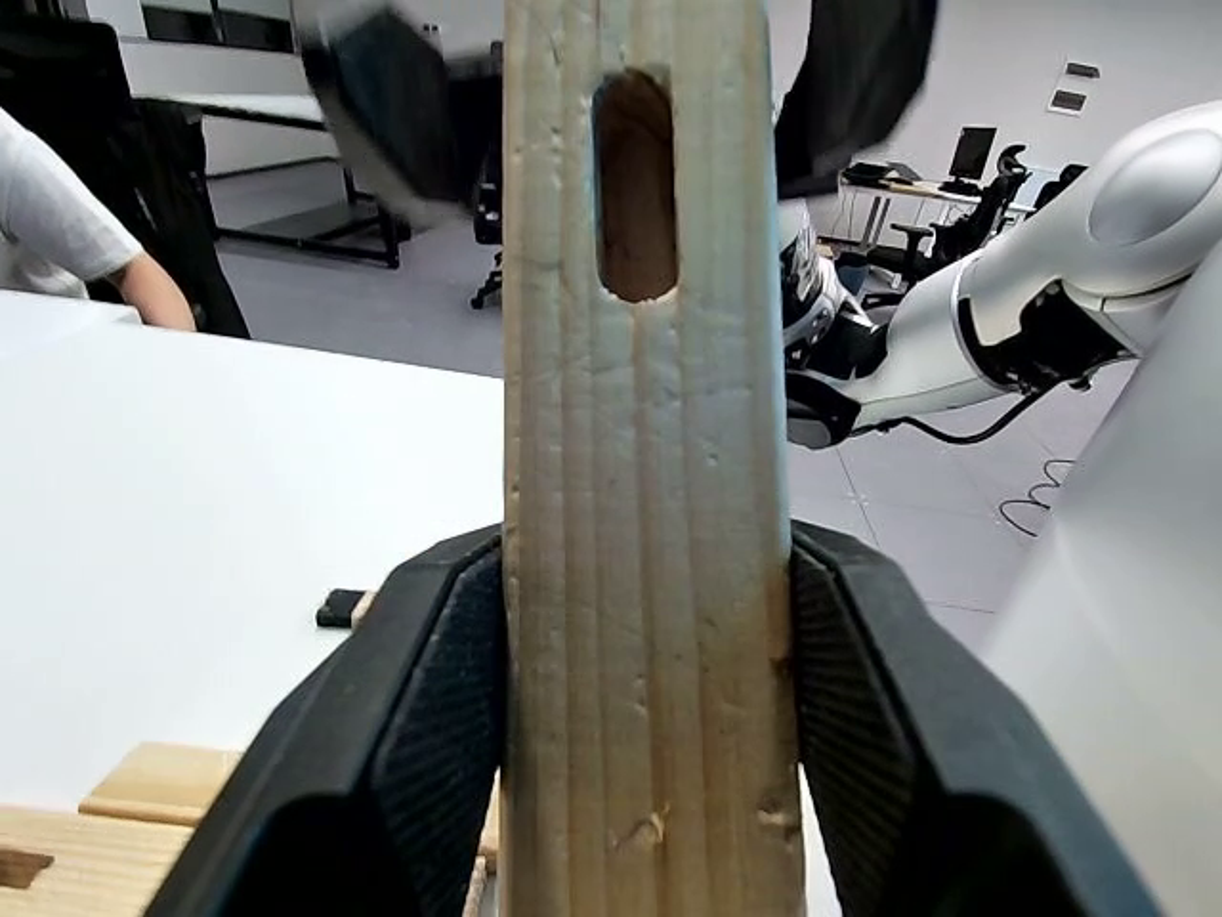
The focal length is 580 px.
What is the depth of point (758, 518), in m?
0.080
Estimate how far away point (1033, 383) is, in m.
0.307
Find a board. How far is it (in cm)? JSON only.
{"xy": [652, 793], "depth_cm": 7.8}
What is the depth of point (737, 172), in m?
0.085
